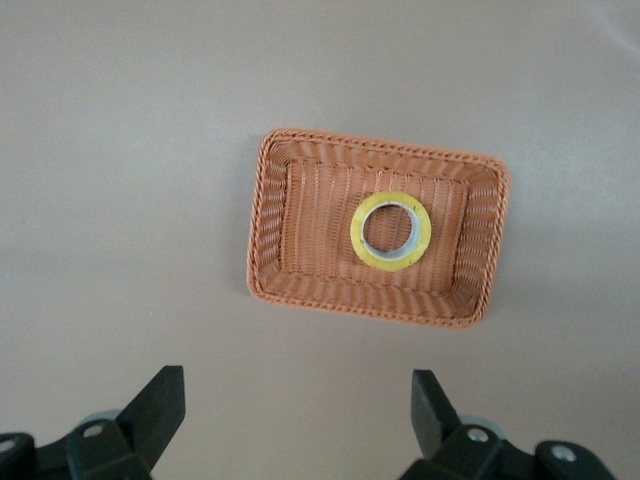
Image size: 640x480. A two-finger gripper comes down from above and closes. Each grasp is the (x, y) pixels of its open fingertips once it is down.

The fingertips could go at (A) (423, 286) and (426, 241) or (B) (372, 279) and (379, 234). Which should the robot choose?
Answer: B

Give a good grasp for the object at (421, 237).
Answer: [[399, 216], [417, 194]]

